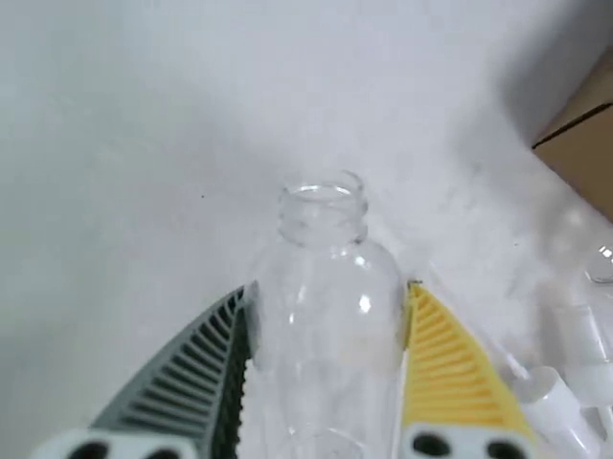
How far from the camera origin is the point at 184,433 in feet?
0.263

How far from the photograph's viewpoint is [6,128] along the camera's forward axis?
20.2cm

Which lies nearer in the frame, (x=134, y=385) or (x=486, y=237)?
(x=134, y=385)

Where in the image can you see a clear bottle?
(326, 286)

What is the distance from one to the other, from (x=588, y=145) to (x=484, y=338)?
99 mm

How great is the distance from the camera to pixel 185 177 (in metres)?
0.202

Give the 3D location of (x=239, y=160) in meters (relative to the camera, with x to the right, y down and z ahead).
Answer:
(-0.032, -0.034, 0.207)

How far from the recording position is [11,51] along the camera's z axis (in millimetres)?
211

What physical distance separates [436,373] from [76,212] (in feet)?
0.555

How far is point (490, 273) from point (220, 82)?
160 mm

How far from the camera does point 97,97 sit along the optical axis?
8.21 inches

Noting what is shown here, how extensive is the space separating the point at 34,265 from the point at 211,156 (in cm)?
9.0

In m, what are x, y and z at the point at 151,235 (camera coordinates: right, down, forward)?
(-0.070, 0.002, 0.195)

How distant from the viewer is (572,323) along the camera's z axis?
0.655 ft

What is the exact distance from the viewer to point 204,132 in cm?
20.8

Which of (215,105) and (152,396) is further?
(215,105)

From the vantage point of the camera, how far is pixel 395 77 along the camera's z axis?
0.224 metres
